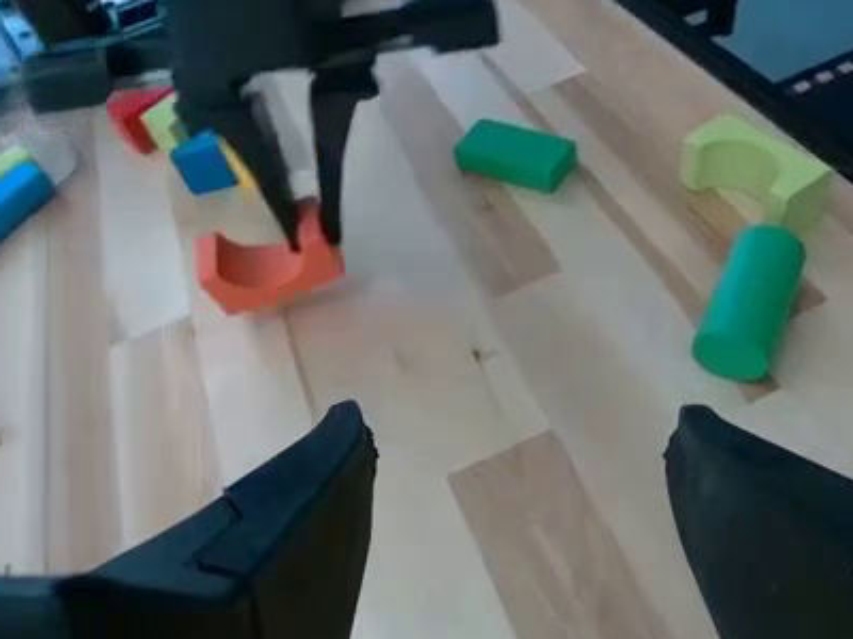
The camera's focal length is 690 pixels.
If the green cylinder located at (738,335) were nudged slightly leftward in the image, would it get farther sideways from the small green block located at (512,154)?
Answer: no
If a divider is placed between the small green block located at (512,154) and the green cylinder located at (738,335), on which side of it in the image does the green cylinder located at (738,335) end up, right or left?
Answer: right
